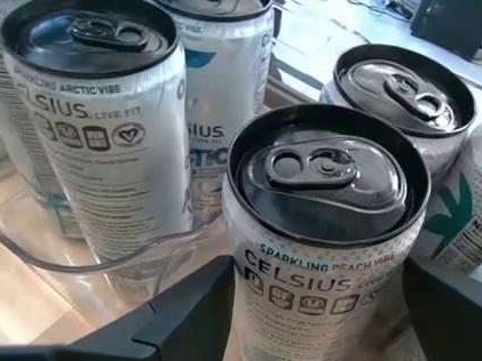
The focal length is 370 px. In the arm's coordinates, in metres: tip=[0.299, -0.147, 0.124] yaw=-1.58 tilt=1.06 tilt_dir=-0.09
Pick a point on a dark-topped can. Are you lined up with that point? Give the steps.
Dark-topped can: pixel (326, 233)
Going straight down, the gripper lands at: (326, 268)
Error right in the image ≈ -0.005 m
Error up in the image ≈ -0.002 m
Image right, in the arm's axes = (cos(yaw), sin(yaw)) = (cos(-1.58), sin(-1.58)) = (-0.009, -1.000)
Image up, in the arm's axes = (-sin(yaw), cos(yaw)) = (1.000, -0.009)
Move = error right * image right + error up * image up = -0.005 * (-0.009, -1.000) + (-0.002) * (1.000, -0.009) = (-0.002, 0.005) m
Goal = tip + move = (0.299, -0.147) + (-0.002, 0.005) = (0.297, -0.142) m
Length of the move = sqrt((-0.002)^2 + 0.005^2) = 0.005 m
Lined up (within 0.02 m)? 0.005 < 0.02, so yes
